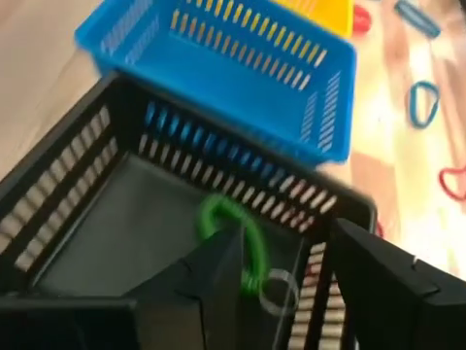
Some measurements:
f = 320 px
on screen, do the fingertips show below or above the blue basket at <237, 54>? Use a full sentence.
In the image, the fingertips are below the blue basket at <237, 54>.

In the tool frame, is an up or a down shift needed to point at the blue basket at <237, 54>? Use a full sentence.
For pointing at the blue basket at <237, 54>, the required vertical shift in the gripper's own frame is up.

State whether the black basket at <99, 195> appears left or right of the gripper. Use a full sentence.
In this image, the black basket at <99, 195> sits on the gripper's left.

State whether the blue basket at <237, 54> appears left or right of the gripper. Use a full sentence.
In this image, the blue basket at <237, 54> sits on the gripper's left.

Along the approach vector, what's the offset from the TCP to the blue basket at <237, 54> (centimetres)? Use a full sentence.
In the pointing direction, the distance still to close between the jaws and the blue basket at <237, 54> is 17.9 cm.

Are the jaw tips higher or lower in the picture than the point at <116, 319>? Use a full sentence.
The jaw tips are higher in the picture.

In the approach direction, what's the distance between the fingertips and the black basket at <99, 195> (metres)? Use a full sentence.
In the gripper's forward direction, the gap from the tips to the black basket at <99, 195> measures 0.062 m.

